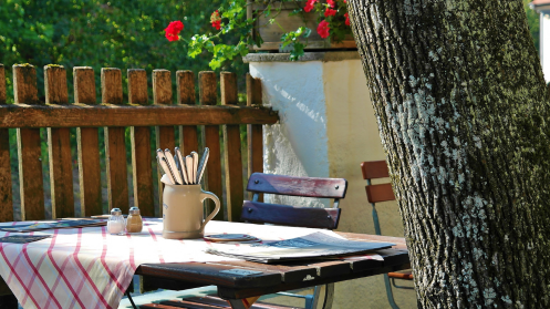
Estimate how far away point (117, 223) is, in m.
4.633
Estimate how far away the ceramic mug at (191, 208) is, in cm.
438.5
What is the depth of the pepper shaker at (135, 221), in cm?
468.1
